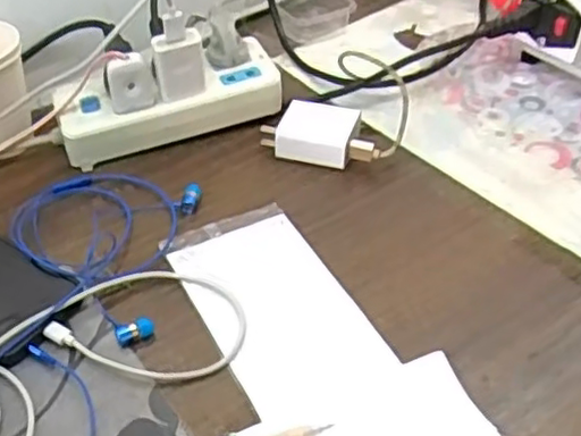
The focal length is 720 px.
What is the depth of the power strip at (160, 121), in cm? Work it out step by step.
Opposite edges: (60, 134), (278, 68)
True size ≈ 19.5 cm
Apparent size = √((278 − 60)² + (134 − 68)²) = 228 px
Distance from the camera = focal length × true size ÷ apparent size = 720 × 19.5 ÷ 228 = 61.6 cm
